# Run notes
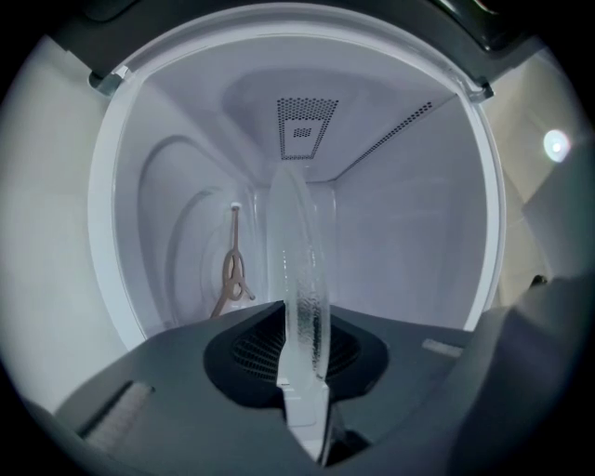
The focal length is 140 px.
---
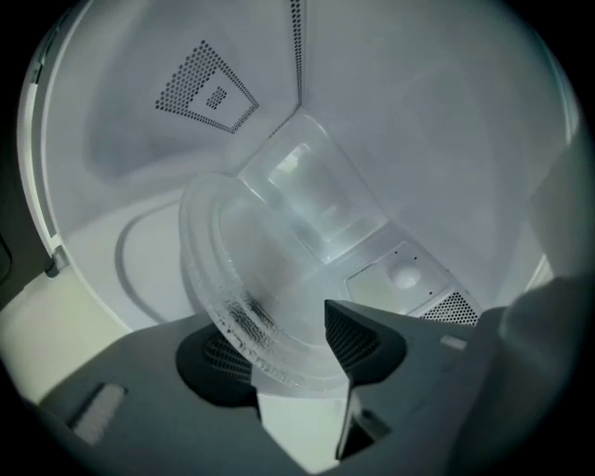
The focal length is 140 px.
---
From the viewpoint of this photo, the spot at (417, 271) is 15.4 centimetres away.
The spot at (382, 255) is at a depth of 22.1 centimetres.
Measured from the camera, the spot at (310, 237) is 30.7 centimetres away.
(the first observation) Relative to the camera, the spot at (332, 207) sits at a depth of 28.0 centimetres.
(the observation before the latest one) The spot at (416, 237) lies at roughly 11.3 centimetres from the camera.
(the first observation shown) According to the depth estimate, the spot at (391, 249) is 15.4 centimetres from the camera.
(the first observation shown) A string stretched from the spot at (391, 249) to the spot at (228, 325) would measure 18.4 centimetres.
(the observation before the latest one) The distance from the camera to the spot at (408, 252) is 12.5 centimetres.
